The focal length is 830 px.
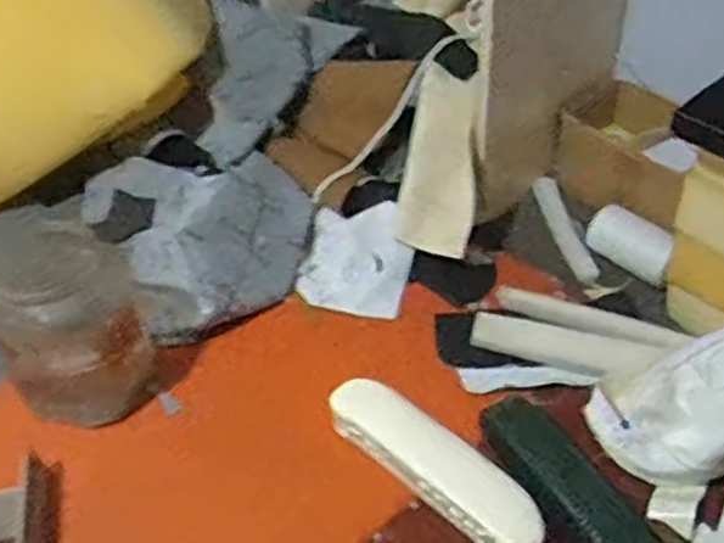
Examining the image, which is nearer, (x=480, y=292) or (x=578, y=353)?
(x=578, y=353)

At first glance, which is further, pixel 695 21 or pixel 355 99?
pixel 695 21

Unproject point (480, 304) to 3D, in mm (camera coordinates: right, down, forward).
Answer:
(160, 45, 1114)

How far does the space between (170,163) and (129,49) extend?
0.597ft

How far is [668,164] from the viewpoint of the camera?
1.142 meters

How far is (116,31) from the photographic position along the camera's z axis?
1.276m

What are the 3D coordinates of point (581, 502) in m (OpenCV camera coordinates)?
(0.232, 0.245, 0.869)

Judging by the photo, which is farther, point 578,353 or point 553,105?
point 553,105

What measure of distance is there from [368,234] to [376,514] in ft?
1.381

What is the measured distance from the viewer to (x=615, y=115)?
1.272 metres

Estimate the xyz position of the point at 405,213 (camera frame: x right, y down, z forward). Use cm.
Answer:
(6.3, -8.3, 119.5)

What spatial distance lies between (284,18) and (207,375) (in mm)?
653

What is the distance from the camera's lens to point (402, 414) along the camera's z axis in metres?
0.933

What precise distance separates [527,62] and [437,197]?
0.821 ft

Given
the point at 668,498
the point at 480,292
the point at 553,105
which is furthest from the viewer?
the point at 553,105

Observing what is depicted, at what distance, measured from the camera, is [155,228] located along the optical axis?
1.272 meters

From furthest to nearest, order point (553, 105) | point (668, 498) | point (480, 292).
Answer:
point (553, 105) > point (480, 292) > point (668, 498)

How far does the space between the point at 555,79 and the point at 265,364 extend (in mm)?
600

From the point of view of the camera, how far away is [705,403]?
0.951 meters

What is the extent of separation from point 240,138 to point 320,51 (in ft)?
0.622

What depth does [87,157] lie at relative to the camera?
1.326 metres

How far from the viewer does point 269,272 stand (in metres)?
1.154

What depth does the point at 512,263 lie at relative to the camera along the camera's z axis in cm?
121.2
